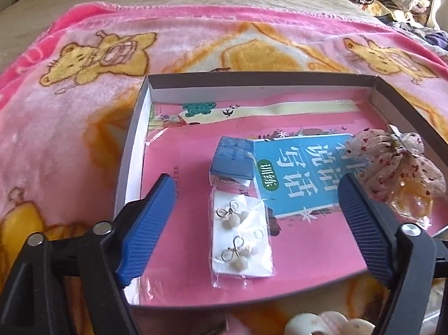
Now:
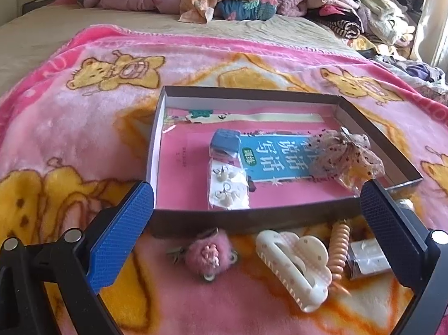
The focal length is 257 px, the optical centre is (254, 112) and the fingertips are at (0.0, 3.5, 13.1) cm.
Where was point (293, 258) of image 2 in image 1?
out of view
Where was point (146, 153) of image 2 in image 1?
[117, 178]
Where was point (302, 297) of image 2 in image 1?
out of view
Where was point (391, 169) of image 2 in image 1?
out of view
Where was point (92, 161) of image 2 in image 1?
[56, 194]
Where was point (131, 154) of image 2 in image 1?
[102, 181]
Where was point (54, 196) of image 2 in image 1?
[12, 252]
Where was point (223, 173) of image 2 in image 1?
[231, 215]
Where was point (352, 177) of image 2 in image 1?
[405, 198]
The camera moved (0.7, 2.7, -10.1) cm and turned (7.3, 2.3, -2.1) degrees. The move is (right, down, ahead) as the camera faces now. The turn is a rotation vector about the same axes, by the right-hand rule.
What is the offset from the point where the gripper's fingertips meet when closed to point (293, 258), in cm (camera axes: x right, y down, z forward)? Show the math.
Same point in image 1: out of view, so can't triangulate
Depth ~ 16.9 cm
Right of the camera ~ 2.9 cm
Down from the camera ~ 11.0 cm
Offset = (right, down, depth) - fingertips = (2.9, 11.0, 16.9) - (0.0, 3.5, 13.1) = (2.9, 7.5, 3.8) cm
Between the fingers? no
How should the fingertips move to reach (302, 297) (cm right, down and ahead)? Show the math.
Same point in image 1: out of view, so can't triangulate
Depth ~ 14.3 cm
Right of the camera ~ 3.3 cm
Down from the camera ~ 13.0 cm
Offset = (right, down, depth) - fingertips = (3.3, 13.0, 14.3) - (0.0, 3.5, 13.1) = (3.3, 9.5, 1.2) cm
Between the fingers? no
